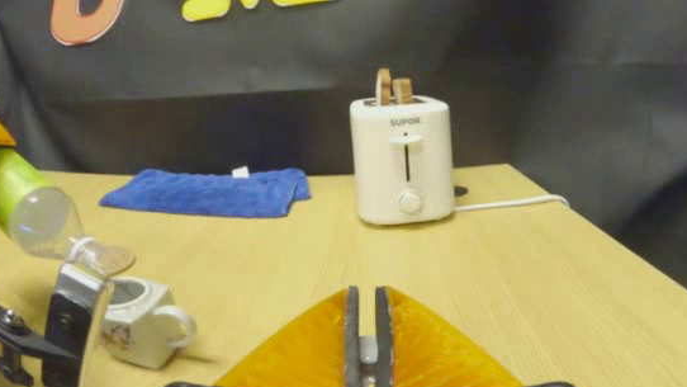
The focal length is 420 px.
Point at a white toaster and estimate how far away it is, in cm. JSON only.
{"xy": [402, 157], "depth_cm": 51.0}
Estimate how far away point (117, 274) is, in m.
0.370
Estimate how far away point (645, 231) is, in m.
0.683
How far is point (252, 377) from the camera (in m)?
0.083
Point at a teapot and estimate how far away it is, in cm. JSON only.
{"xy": [143, 320], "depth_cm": 21.5}
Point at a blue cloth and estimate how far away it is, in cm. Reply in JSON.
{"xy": [207, 192], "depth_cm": 67.3}
